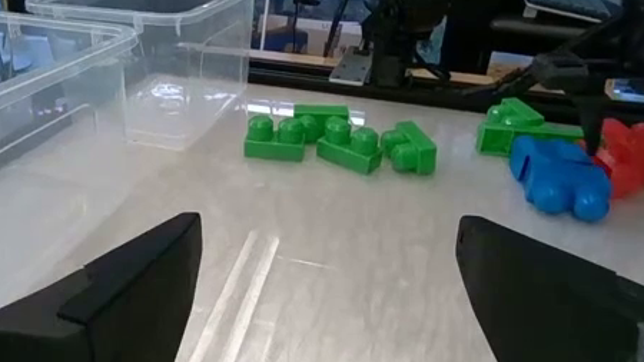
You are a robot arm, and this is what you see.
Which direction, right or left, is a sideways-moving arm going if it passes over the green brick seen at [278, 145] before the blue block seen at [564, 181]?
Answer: right
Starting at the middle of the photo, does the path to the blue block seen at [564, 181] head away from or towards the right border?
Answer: towards
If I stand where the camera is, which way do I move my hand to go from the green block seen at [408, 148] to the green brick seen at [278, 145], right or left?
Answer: left
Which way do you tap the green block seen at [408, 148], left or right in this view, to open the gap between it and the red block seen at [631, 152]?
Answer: left
